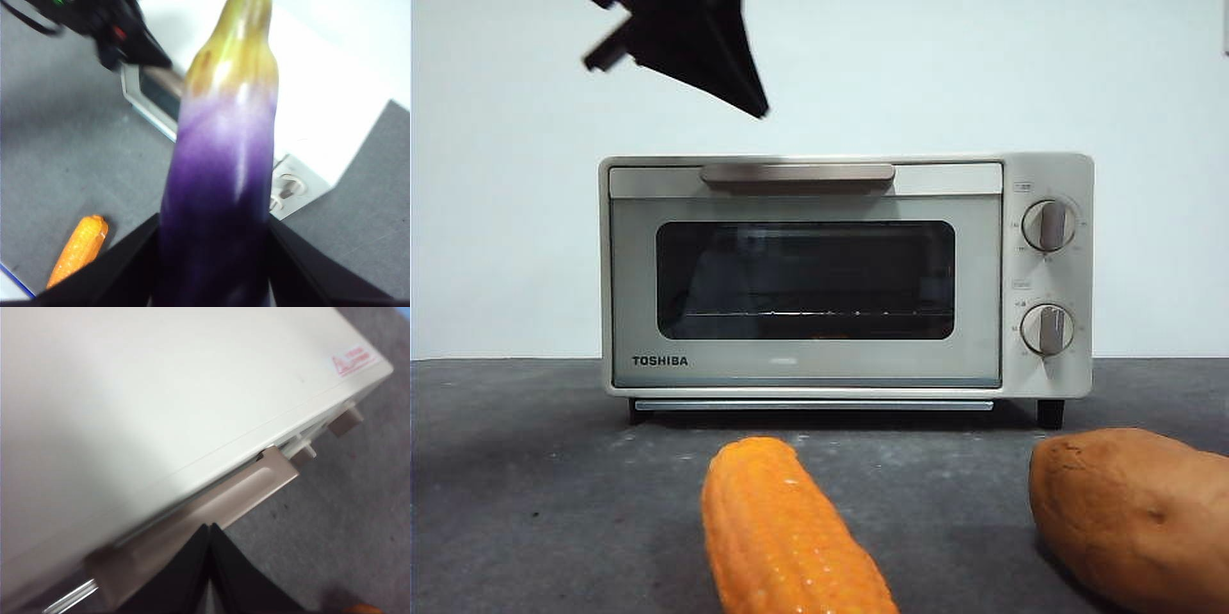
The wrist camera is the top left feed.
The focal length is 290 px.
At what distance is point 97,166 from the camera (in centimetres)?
50.0

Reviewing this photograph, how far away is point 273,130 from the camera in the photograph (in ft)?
0.311

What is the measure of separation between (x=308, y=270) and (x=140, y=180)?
1.489 ft

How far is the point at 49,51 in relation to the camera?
22.98 inches

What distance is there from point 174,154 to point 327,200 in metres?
0.530

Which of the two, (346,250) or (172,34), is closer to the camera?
(172,34)

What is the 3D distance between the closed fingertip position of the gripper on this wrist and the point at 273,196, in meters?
0.325

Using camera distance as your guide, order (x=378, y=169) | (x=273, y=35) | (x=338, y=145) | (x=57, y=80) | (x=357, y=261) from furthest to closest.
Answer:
(x=378, y=169) → (x=57, y=80) → (x=357, y=261) → (x=273, y=35) → (x=338, y=145)

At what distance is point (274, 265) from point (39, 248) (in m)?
0.441

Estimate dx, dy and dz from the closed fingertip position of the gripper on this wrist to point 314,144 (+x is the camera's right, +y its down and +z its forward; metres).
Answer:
(0.127, -0.039, 0.232)

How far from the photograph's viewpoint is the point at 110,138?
20.78 inches

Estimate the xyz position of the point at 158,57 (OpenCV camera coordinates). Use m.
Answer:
(-0.061, -0.112, 0.340)

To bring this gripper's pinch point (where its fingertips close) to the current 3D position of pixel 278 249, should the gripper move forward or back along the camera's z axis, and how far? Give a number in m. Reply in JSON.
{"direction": "back", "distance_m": 0.030}

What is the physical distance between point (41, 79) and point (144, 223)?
0.559 meters

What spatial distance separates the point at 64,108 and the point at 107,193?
0.618 feet

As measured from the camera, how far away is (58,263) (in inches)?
15.51

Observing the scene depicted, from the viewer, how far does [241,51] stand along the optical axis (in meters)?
0.090

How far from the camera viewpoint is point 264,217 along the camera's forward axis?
9.4 centimetres

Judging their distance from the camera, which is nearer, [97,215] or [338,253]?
[97,215]

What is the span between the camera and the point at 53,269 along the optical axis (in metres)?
0.393

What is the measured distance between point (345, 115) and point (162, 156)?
310mm

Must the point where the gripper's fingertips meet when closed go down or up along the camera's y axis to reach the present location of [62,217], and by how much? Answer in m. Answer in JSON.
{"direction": "down", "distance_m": 0.072}

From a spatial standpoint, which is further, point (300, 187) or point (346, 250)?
point (346, 250)

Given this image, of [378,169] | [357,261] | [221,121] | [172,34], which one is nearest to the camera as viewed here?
[221,121]

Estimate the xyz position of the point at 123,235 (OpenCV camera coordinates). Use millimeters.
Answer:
(-137, 132, 458)

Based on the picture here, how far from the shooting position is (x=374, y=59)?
26.47 inches

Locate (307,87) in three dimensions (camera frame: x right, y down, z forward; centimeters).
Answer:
(13.3, -8.9, 39.6)
